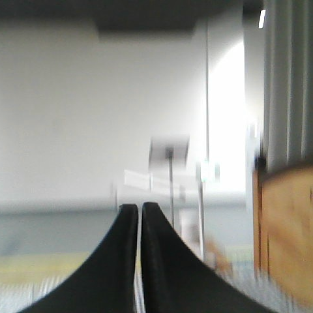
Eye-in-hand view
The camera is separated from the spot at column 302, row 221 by 121 cm.
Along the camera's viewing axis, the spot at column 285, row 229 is 131 cm out.
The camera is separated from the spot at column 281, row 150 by 142 cm.
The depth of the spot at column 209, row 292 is 7 cm.
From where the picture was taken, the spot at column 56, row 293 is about 7 cm away.
